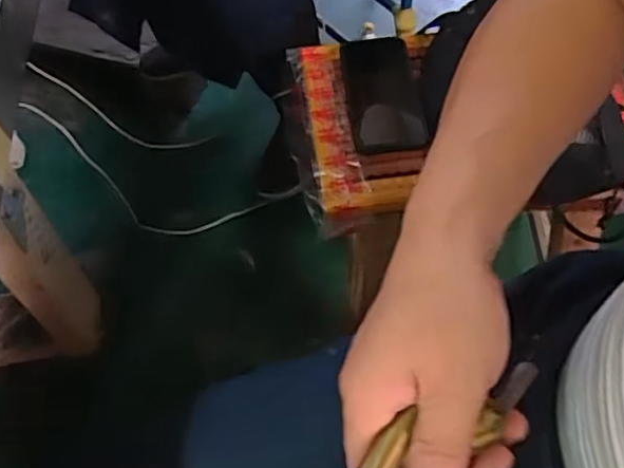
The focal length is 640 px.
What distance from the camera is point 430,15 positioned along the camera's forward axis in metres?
1.362

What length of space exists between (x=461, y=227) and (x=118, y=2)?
2.668 ft

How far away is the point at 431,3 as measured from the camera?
1355 millimetres

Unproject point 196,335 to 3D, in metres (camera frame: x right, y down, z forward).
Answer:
(-0.185, 0.155, 1.042)

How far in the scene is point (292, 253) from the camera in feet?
3.549

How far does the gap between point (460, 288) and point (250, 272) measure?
0.791 metres

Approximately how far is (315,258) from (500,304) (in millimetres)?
770

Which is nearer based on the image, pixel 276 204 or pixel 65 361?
pixel 65 361

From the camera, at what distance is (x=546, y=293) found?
46.1 centimetres

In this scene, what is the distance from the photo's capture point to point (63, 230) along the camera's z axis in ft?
3.751

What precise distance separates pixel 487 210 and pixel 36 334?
2.575 feet

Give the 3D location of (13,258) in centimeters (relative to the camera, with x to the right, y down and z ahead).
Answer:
(-36.1, 2.6, 76.4)

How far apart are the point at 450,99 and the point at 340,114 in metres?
0.352

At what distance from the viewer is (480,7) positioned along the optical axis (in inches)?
28.52

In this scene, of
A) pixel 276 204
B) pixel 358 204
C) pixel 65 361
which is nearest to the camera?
pixel 358 204

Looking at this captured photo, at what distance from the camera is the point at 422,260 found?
1.014 ft

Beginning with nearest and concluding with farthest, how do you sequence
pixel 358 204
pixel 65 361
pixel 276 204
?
pixel 358 204 → pixel 65 361 → pixel 276 204

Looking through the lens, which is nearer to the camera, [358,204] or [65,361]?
[358,204]

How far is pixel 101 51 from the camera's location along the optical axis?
1230 millimetres

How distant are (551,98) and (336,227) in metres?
0.355

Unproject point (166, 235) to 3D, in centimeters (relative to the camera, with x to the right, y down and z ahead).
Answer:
(-24.6, -0.3, 107.0)

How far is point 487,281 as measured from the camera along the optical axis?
0.309 meters
